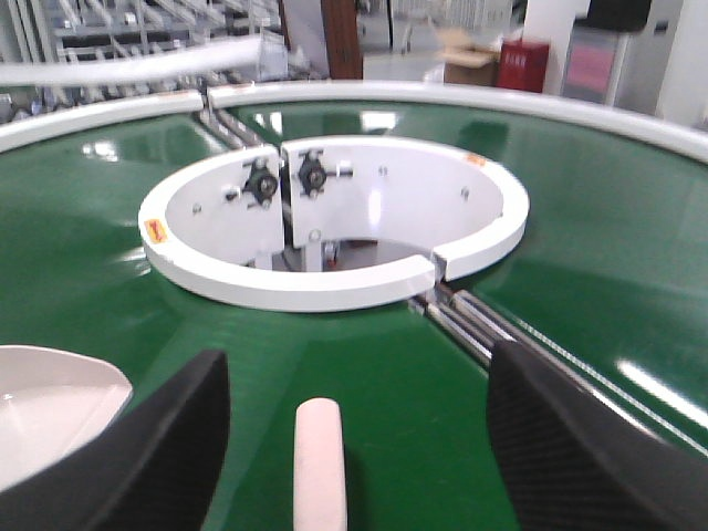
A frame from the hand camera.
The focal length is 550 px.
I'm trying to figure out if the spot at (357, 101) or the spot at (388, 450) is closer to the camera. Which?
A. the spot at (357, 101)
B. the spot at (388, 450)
B
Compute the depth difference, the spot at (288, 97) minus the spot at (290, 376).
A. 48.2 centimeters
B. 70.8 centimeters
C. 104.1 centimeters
C
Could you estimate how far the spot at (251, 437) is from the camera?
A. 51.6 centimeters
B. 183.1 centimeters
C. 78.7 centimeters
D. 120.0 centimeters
A
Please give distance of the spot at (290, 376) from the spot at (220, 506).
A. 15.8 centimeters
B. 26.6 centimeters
A
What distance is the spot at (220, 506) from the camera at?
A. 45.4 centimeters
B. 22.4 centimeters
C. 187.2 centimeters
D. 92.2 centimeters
A
